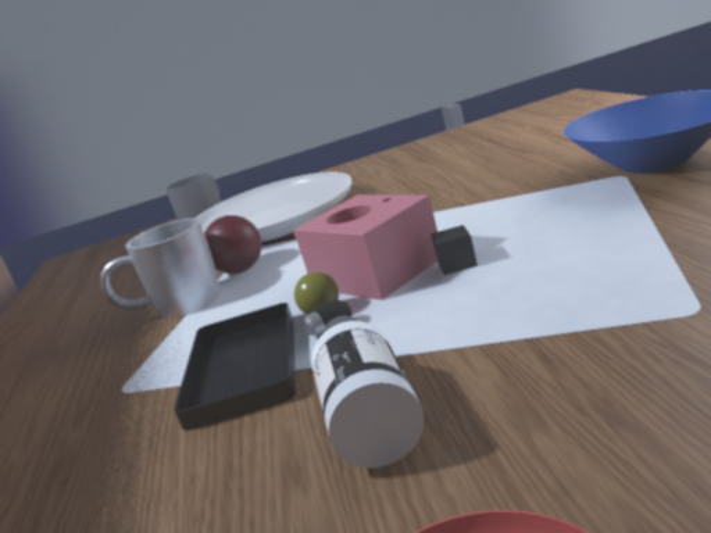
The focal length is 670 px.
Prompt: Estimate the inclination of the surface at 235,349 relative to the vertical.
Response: around 90 degrees

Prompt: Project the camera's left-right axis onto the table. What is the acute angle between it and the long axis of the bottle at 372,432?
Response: around 80 degrees

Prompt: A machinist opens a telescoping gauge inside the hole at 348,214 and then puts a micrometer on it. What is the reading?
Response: around 45 millimetres

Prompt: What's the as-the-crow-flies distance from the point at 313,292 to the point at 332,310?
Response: around 31 millimetres

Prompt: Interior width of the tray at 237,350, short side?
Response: around 81 millimetres

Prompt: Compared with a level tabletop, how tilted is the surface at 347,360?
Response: around 8 degrees

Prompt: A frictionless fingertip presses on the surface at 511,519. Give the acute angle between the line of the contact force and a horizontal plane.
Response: around 20 degrees

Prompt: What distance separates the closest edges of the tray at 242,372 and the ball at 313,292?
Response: around 7 millimetres

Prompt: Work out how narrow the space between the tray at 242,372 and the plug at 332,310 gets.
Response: around 12 millimetres

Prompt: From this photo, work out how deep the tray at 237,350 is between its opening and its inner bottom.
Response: around 13 millimetres

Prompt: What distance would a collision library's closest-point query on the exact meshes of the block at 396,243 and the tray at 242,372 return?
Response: around 50 millimetres

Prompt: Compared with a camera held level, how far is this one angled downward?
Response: around 21 degrees

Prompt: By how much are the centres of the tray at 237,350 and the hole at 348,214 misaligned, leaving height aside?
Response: around 166 millimetres

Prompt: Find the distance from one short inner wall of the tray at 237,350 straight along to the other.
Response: around 139 millimetres

